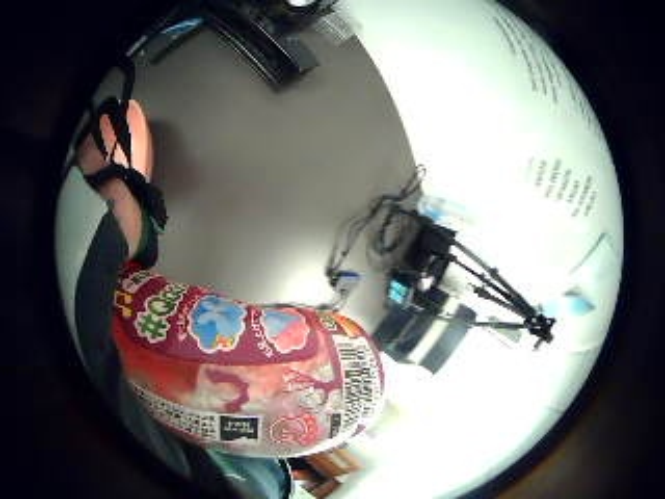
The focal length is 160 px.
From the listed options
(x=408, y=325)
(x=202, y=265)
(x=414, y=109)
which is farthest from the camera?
(x=408, y=325)

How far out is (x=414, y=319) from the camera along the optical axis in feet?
3.02

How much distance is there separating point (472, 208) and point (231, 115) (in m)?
0.62

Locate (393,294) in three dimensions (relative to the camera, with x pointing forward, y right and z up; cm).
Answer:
(58.9, 22.5, -21.6)

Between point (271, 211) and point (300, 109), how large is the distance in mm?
173

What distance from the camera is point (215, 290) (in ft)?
0.70

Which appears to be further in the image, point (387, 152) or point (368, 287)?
point (368, 287)

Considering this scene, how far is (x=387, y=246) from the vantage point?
1.573 feet

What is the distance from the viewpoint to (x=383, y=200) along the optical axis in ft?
1.23

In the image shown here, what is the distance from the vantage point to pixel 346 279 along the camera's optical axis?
38.3cm

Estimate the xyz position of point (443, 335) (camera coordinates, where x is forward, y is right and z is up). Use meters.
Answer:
(0.744, 0.651, -0.587)

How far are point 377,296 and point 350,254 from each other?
0.28 m

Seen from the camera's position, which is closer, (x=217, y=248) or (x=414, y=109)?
(x=217, y=248)

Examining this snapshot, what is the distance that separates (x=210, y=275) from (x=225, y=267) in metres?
0.03

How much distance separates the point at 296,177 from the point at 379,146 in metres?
0.21

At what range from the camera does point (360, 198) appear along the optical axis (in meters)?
0.34

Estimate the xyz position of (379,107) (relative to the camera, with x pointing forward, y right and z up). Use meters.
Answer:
(0.275, 0.093, 0.299)

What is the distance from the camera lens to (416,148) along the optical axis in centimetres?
38.1

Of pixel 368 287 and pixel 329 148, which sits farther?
pixel 368 287

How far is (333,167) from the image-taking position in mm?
271

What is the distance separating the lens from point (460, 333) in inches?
27.00

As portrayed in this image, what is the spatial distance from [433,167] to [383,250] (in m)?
0.30

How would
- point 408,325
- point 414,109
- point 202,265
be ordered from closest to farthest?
point 202,265
point 414,109
point 408,325
